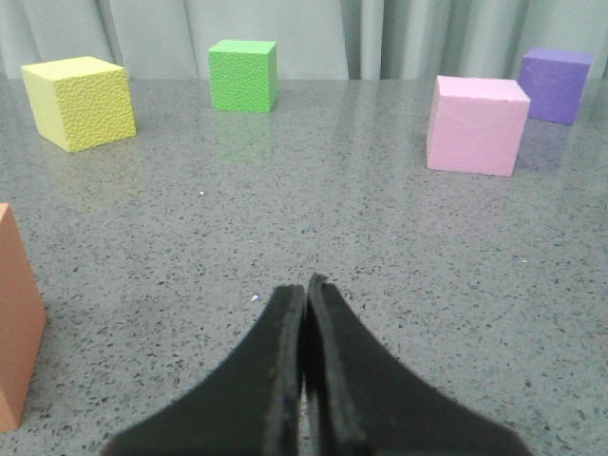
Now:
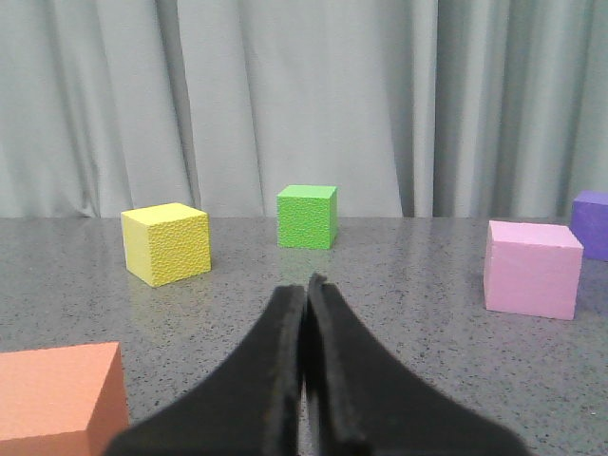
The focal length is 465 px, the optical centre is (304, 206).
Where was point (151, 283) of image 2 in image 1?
[67, 148]
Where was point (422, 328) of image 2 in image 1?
[362, 188]
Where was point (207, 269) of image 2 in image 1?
[132, 133]
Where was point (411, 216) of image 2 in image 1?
[357, 78]
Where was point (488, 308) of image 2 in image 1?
[429, 167]
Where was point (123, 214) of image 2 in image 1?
[23, 68]
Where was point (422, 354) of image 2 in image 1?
[360, 213]
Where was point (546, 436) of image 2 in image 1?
[478, 283]
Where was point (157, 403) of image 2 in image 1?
[76, 269]
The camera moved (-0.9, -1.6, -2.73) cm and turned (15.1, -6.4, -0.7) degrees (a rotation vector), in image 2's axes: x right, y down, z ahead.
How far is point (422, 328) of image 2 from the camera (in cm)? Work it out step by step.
In image 1: (362, 188)
Lens distortion: small
With the camera's turn undone = (362, 188) rotated by (-15.1, 6.4, 0.7) degrees = (418, 315)
Disparity in y = 315 - 328 = -13 px
Pixels from centre = 315 - 206 = 109 px
Depth = (focal length · move down - pixels from centre · move ahead) / disparity = (465 · (-1.6) - 109 · (-2.73)) / (-13) = (-744 - (-297.57)) / (-13) = -446.43 / (-13) = 34.3 cm
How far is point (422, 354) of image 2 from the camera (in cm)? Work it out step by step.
In image 1: (360, 213)
Lens distortion: small
With the camera's turn undone = (360, 213) rotated by (-15.1, 6.4, 0.7) degrees = (416, 342)
Disparity in y = 342 - 354 = -12 px
Pixels from centre = 342 - 206 = 136 px
Depth = (focal length · move down - pixels from centre · move ahead) / disparity = (465 · (-1.6) - 136 · (-2.73)) / (-12) = (-744 - (-371.28)) / (-12) = -372.72 / (-12) = 31.1 cm
